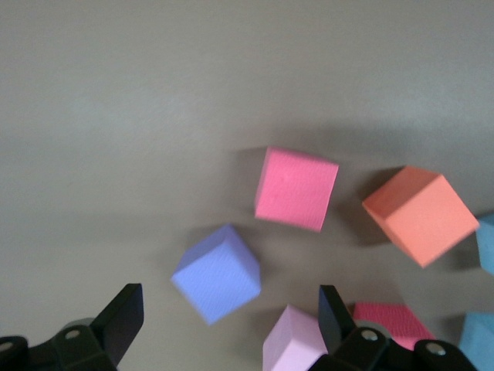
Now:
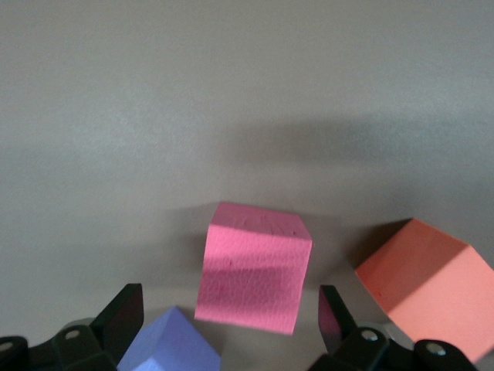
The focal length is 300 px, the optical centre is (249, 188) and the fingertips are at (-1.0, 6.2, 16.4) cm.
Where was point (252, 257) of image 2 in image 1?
[297, 175]
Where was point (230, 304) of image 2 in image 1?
[281, 207]
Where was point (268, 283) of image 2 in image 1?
[307, 193]
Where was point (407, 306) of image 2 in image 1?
[397, 215]
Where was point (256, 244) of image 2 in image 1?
[301, 167]
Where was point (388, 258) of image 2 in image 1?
[387, 191]
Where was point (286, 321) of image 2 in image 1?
[317, 221]
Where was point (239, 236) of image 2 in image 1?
[290, 160]
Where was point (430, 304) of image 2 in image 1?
[412, 215]
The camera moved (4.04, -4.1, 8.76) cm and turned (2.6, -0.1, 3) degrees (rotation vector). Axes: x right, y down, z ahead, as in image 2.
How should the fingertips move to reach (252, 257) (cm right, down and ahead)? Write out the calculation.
In image 1: (297, 175)
Lens distortion: small
Without the rotation = (297, 175) rotated by (-2.6, 0.1, -3) degrees = (297, 186)
Disparity in y = 186 - 257 = -71 px
Pixels from centre = 186 - 188 = -2 px
Depth = (focal length * move down - pixels from centre * move ahead) / disparity = (300 * (-4.1) - (-2) * 8.76) / (-71) = (-1230 - (-17.52)) / (-71) = -1212.48 / (-71) = 17.1 cm
Right of the camera = (x - centre x) * depth / focal length = (252 - 249) * 17.1 / 300 = 0.2 cm
Down from the camera = (y - centre y) * depth / focal length = (257 - 188) * 17.1 / 300 = 3.9 cm
From the fingertips = (right, down, depth) - fingertips = (0.2, 3.9, 17.1) - (-1.0, 6.2, 16.4) = (1.2, -2.3, 0.7) cm
Is that point where the fingertips would close? no
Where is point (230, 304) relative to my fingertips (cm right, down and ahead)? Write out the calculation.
In image 1: (281, 207)
Lens distortion: small
Without the rotation = (281, 207) rotated by (-2.6, 0.1, -3) degrees = (283, 219)
Disparity in y = 219 - 304 = -85 px
Pixels from centre = 219 - 188 = 31 px
Depth = (focal length * move down - pixels from centre * move ahead) / disparity = (300 * (-4.1) - 31 * 8.76) / (-85) = (-1230 - 271.56) / (-85) = -1501.56 / (-85) = 17.7 cm
Right of the camera = (x - centre x) * depth / focal length = (230 - 249) * 17.7 / 300 = -1.1 cm
Down from the camera = (y - centre y) * depth / focal length = (304 - 188) * 17.7 / 300 = 6.8 cm
From the fingertips = (right, down, depth) - fingertips = (-1.1, 6.8, 17.7) - (-1.0, 6.2, 16.4) = (-0.1, 0.6, 1.3) cm
Is that point where the fingertips would close? maybe
